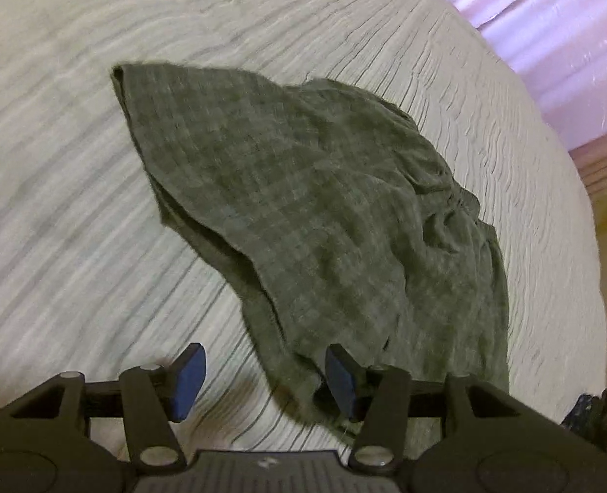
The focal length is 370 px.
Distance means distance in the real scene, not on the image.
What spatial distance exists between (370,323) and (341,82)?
0.875 feet

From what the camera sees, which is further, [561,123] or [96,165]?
[561,123]

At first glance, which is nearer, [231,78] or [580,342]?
[231,78]

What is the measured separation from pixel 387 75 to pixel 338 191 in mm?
266

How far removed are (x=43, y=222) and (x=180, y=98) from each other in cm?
12.4

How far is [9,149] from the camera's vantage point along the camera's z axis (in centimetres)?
16.6

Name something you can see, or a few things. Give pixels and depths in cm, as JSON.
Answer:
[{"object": "pale bedspread", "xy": [4, 185], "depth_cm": 16.1}]

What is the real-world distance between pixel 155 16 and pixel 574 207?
1.19 meters

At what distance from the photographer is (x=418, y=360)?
0.29 metres

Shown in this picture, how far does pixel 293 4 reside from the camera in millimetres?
389

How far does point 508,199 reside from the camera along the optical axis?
561 mm

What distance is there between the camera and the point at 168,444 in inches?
2.40

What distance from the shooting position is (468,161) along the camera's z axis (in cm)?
50.4

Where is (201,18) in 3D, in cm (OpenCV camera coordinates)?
(-9.2, -22.2, 29.4)

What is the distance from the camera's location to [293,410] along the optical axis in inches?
8.60

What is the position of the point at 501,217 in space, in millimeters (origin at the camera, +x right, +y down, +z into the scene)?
(314, -50, 519)

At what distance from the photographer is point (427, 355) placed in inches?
11.60

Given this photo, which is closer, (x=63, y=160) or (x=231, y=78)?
(x=63, y=160)
